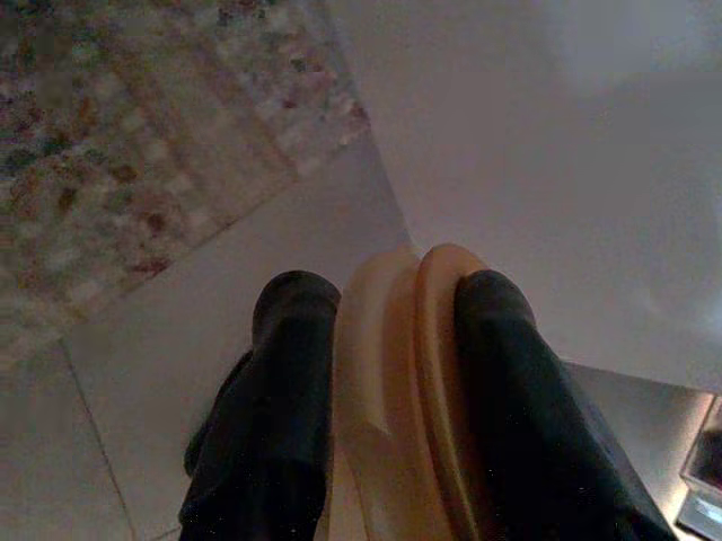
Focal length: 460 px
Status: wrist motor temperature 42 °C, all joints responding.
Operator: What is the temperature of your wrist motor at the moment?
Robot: My wrist motor is at 42 °C.
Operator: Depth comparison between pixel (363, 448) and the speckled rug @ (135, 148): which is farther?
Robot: The speckled rug @ (135, 148)
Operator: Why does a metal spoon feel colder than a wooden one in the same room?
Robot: Metal conducts heat away from the hand faster than wood does, so it feels colder.
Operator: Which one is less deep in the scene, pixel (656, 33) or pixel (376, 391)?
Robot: Pixel (376, 391)
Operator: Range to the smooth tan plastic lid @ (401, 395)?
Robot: Around 6.5 cm
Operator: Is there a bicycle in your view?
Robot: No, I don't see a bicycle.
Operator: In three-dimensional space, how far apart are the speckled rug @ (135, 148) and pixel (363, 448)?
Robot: Around 60.9 cm
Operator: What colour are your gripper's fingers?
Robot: Black
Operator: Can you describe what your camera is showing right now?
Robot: My two dark gripper fingers are on either side of a smooth, rounded tan object, with a pale tiled floor, a patterned rug and a plain pale surface beyond.
